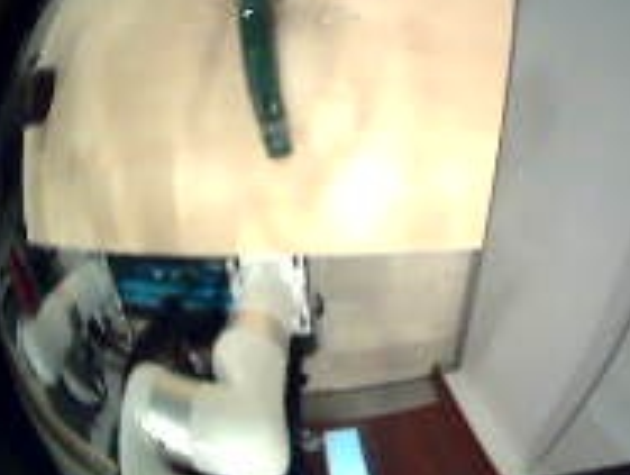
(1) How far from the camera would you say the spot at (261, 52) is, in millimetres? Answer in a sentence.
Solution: Relative to the camera, the spot at (261, 52) sits at a depth of 286 millimetres.
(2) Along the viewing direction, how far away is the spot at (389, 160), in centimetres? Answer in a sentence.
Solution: From the viewpoint of this photo, the spot at (389, 160) is 35.2 centimetres away.
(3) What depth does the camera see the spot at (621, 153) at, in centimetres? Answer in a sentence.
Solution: Along the camera's viewing axis, the spot at (621, 153) is 28.3 centimetres out.
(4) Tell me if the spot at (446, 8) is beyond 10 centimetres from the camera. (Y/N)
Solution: Y
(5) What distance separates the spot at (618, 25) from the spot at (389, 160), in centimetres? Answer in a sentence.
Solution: The spot at (618, 25) and the spot at (389, 160) sit about 82.6 centimetres from each other.
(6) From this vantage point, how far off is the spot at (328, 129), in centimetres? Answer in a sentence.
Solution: The z-distance from the camera to the spot at (328, 129) is 34.6 centimetres.
